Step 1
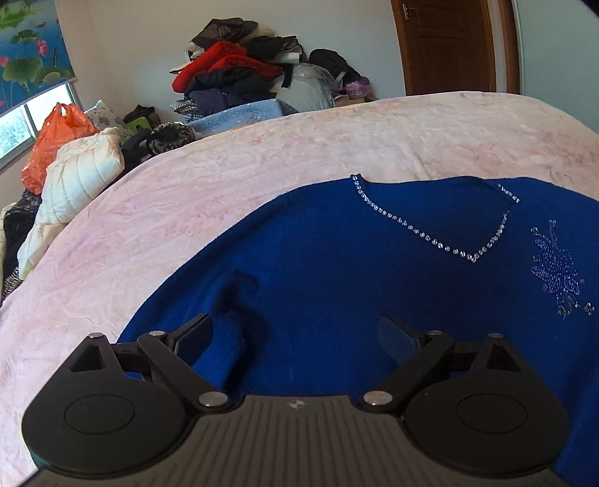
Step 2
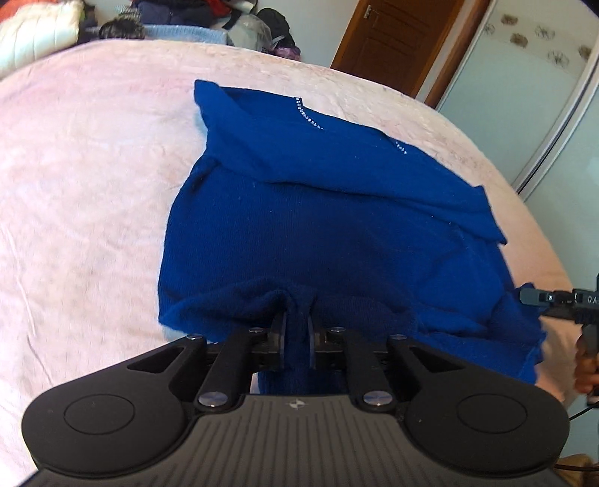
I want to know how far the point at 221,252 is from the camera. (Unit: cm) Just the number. 16.8
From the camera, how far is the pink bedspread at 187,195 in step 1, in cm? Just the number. 42.2
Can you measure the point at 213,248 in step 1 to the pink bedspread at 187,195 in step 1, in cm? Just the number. 19.0
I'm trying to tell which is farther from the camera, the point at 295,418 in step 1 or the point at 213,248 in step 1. point at 213,248 in step 1
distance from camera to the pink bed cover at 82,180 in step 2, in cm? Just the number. 18.0
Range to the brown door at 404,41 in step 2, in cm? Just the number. 188.5
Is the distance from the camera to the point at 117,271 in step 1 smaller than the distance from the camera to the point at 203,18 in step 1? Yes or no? Yes
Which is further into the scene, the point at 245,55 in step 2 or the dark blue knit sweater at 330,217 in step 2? point at 245,55 in step 2
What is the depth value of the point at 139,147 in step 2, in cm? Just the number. 22.8
